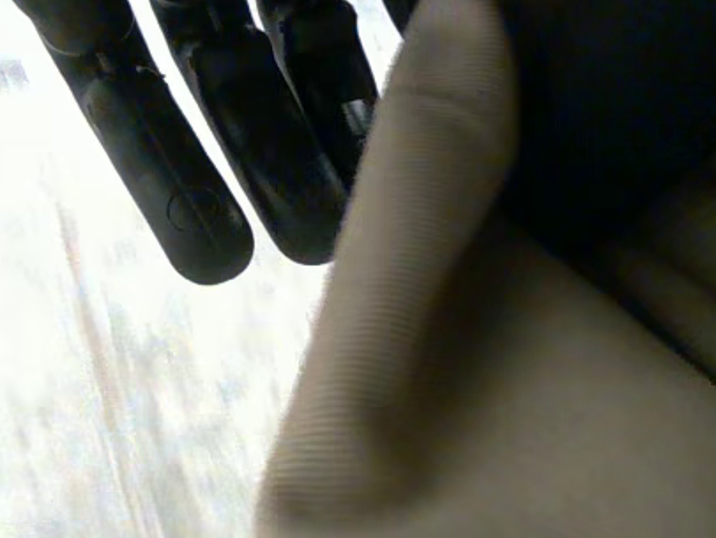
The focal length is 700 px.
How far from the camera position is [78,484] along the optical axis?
582 mm

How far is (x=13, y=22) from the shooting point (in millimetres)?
812

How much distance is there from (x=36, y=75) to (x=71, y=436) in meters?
0.417

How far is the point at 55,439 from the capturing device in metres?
0.595

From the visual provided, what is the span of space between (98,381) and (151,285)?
0.361 feet

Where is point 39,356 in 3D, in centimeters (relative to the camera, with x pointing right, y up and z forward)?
(-28.1, -7.8, 62.6)

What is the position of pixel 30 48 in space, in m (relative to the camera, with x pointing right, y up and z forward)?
(-0.369, 0.249, 0.800)

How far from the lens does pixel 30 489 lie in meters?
0.568

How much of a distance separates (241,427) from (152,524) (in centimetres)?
11.3

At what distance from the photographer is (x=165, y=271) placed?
2.320ft

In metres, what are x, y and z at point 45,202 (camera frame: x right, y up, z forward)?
(-0.311, 0.066, 0.706)

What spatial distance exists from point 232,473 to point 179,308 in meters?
0.171

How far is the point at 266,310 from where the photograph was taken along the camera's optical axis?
725 mm

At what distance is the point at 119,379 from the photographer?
63.7 cm

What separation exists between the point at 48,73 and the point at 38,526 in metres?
0.491

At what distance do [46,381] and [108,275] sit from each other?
0.394ft

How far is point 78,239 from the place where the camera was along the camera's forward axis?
696 mm

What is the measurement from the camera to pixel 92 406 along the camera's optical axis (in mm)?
618
